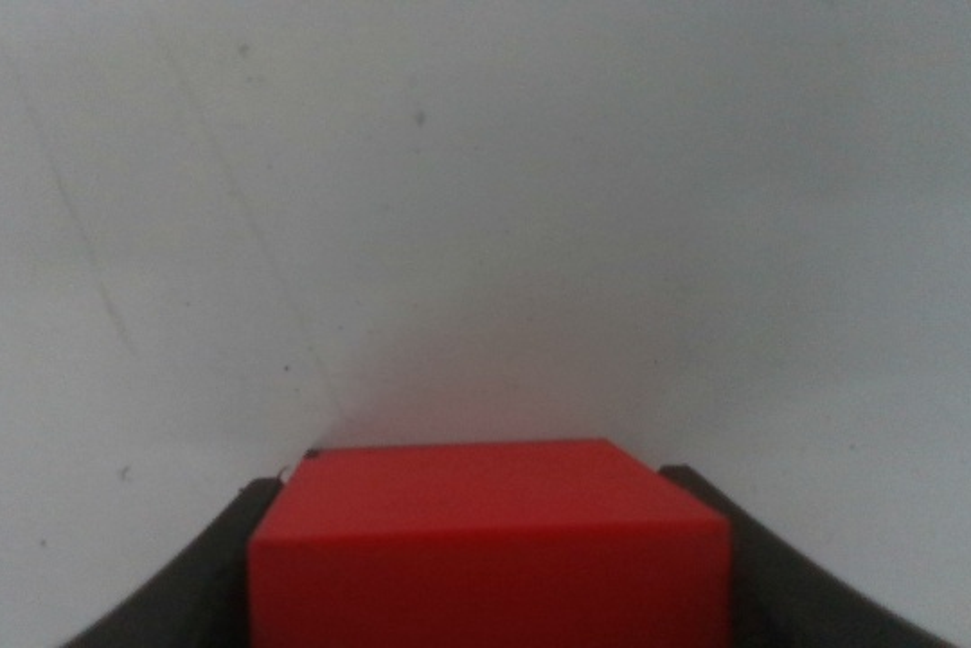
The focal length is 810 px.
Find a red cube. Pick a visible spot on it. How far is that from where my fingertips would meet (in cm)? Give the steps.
Where the fingertips would meet: pixel (480, 523), depth ~ 11.9 cm
Red cube: pixel (475, 546), depth ~ 8.8 cm
Ahead = object depth - fingertip depth = 8.8 - 11.9 = -3.1 cm
Right of the fingertips ~ -0.1 cm
Down from the fingertips ~ -0.5 cm
Distance = sqrt(ahead**2 + right**2 + down**2) = sqrt((-3.1)**2 + (-0.1)**2 + (-0.5)**2) = 3.1 cm
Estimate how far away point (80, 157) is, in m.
0.127
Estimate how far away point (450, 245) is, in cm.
13.1
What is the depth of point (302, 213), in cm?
13.0
